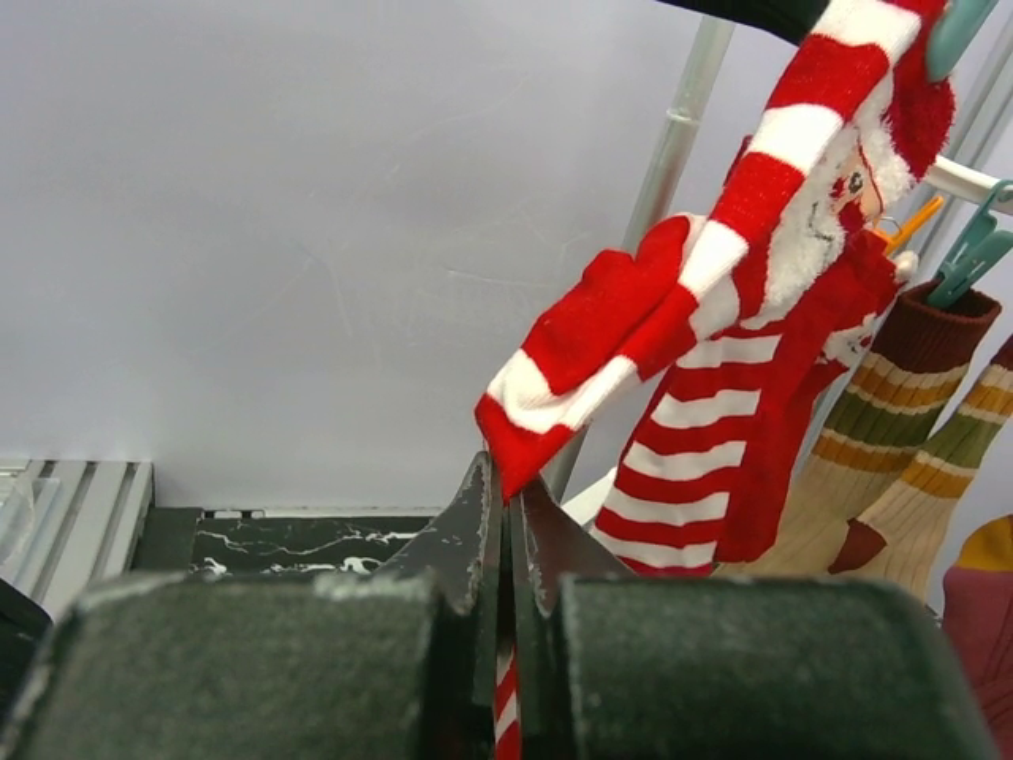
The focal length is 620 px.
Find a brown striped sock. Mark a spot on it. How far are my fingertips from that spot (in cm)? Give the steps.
Where the fingertips would meet: pixel (505, 467), depth ≈ 14.9 cm
Brown striped sock: pixel (884, 415), depth ≈ 38.8 cm
Forward = object depth - fingertip depth = 38.8 - 14.9 = 23.9 cm
Right of the fingertips ≈ 23.6 cm
Down from the fingertips ≈ -0.1 cm
Straight-line distance = √(forward² + right² + down²) = √(23.9² + 23.6² + (-0.1)²) = 33.6 cm
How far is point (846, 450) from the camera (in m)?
0.41
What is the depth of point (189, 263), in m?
0.47
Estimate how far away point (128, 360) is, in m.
0.49
